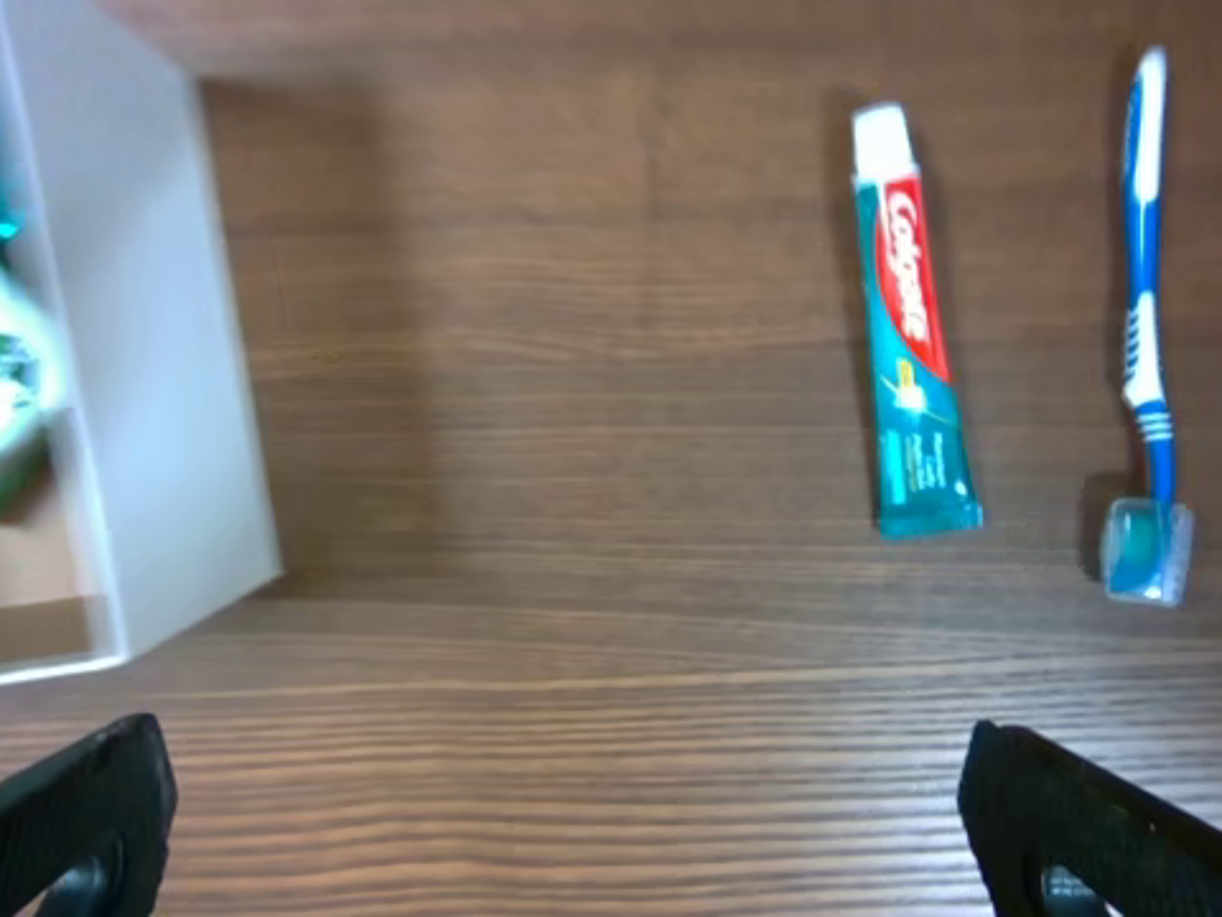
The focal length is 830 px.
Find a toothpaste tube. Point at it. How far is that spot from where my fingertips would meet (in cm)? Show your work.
Where the fingertips would meet: pixel (586, 759), depth: about 9.5 cm
Toothpaste tube: pixel (927, 485), depth: about 28.9 cm
Ahead = object depth - fingertip depth = 28.9 - 9.5 = 19.4 cm
Right of the fingertips: about 11.9 cm
Down from the fingertips: about -2.4 cm
Distance = sqrt(ahead^2 + right^2 + down^2) = sqrt(19.4^2 + 11.9^2 + (-2.4)^2) = 22.9 cm
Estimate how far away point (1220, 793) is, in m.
0.31
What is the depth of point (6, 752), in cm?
31.9
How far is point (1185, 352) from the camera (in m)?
0.29
